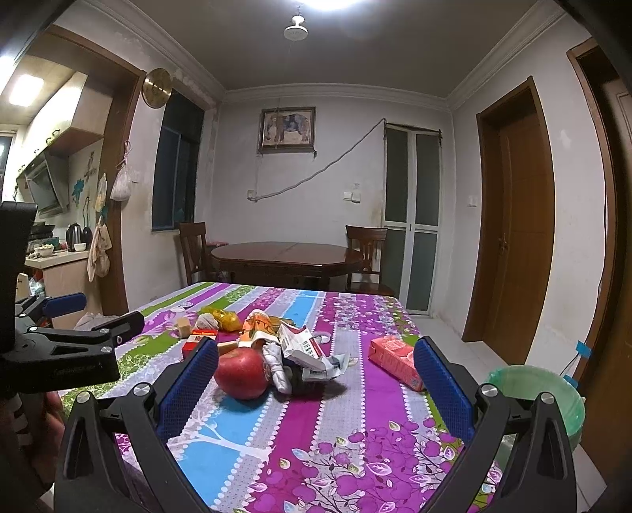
estimated depth of the pink carton ... 35 cm.
farther object (the surface at <148, 178> | the surface at <157, 284>) ... The surface at <157, 284>.
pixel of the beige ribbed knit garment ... Not in the image.
camera-to-surface at <231, 122> distance ... 230 cm.
